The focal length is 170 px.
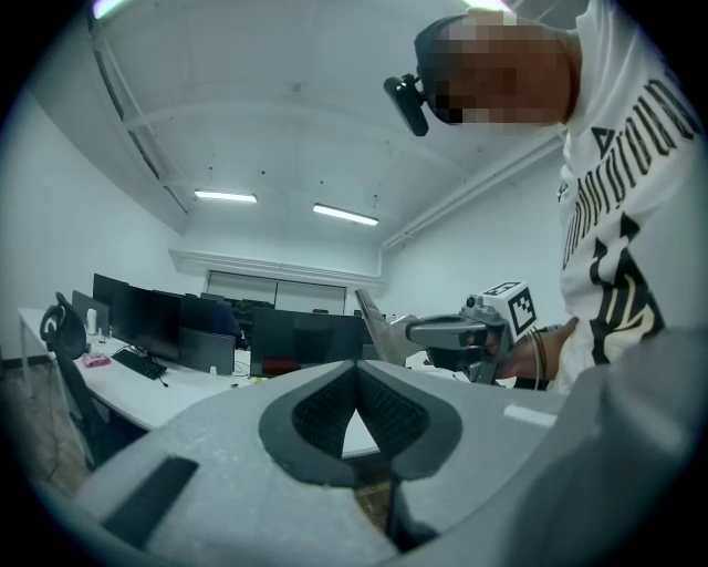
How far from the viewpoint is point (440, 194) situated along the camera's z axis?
9.121ft

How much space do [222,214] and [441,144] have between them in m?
4.796

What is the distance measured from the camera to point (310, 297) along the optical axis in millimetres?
4146

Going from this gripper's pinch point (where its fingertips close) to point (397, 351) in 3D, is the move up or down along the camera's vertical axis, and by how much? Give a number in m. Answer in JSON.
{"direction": "down", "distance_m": 0.045}

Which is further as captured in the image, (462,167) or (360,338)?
(462,167)

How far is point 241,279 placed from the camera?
12.079 feet

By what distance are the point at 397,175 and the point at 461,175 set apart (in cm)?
110.0

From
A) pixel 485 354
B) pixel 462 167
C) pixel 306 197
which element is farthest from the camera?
pixel 306 197

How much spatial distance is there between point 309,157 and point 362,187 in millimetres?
1091

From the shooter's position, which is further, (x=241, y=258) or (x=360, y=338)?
(x=241, y=258)

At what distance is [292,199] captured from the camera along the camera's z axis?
3.243 metres

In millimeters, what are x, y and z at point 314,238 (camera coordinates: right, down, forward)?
(-995, -1069, 4051)

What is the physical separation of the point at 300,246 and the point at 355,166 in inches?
89.04

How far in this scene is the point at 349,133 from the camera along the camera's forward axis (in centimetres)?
184.2

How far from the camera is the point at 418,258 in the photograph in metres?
3.356

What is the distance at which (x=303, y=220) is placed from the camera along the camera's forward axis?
395.3 cm

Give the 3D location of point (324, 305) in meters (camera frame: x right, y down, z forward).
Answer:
(-0.767, 0.616, 4.235)

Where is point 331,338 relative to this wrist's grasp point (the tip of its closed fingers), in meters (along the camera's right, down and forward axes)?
(-0.136, 0.264, 0.784)

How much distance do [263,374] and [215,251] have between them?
3985 mm

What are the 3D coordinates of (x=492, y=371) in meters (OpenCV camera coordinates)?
(0.184, 0.120, 0.168)

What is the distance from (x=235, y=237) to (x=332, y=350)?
4.021 meters

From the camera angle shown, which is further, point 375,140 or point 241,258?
point 241,258

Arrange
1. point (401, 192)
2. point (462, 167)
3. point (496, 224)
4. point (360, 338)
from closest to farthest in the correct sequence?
1. point (360, 338)
2. point (496, 224)
3. point (462, 167)
4. point (401, 192)

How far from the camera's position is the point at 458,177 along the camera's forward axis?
2308 mm

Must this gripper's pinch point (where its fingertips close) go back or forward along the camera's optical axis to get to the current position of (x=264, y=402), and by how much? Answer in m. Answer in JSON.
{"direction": "back", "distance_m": 0.052}

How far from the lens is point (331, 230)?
416.1cm

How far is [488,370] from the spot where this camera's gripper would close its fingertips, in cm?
19.2
